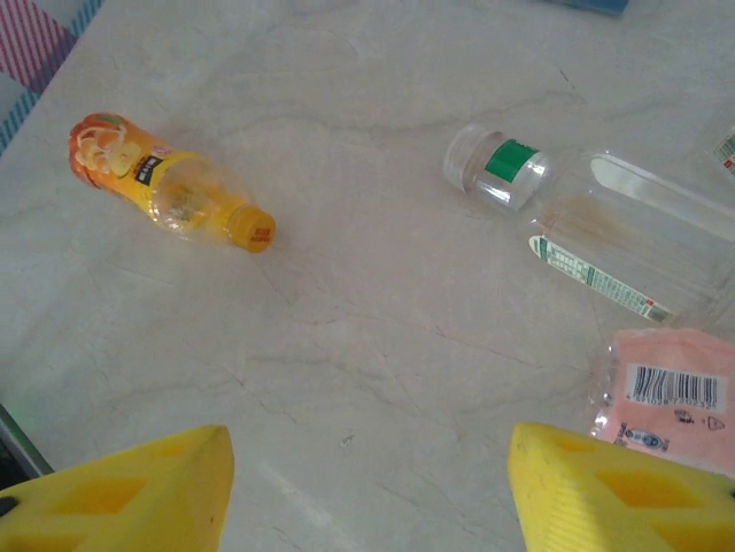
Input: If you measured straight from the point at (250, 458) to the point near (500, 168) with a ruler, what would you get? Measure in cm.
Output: 24.5
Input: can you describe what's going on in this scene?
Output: a pale, marbled surface has an orange and yellow drink bottle lying on the left and a clear plastic container with green labels on the right. a pink packet sits at the lower right. two yellow gripper fingers reach in from the bottom edge.
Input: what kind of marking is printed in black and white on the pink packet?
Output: there's a barcode printed on it.
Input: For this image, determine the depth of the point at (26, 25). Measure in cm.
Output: 52.2
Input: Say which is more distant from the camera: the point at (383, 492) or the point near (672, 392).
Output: point at (383, 492)
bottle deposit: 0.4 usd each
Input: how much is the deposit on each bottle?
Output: the deposit is 0.4 usd per bottle.
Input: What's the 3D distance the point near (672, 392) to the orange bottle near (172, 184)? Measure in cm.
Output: 31.9
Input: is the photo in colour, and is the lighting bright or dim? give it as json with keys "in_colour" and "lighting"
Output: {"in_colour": true, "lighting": "dim"}
